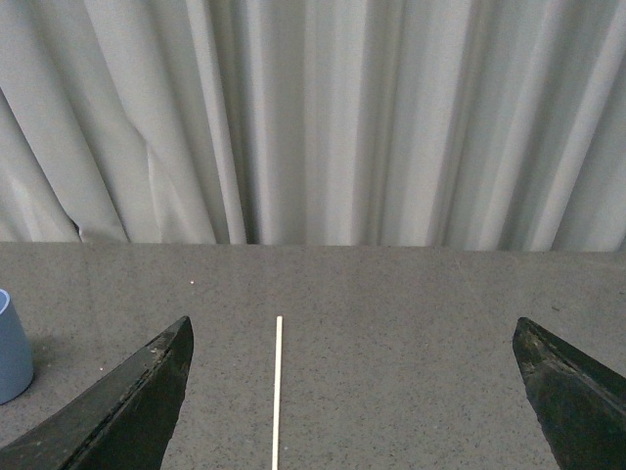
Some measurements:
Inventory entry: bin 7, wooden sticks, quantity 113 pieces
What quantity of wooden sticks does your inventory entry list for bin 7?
113 pieces
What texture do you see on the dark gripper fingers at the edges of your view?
Fine ridges
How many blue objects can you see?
I can see one blue object.
Find the depth of the chopstick at (277,392).
It's 419 millimeters away.
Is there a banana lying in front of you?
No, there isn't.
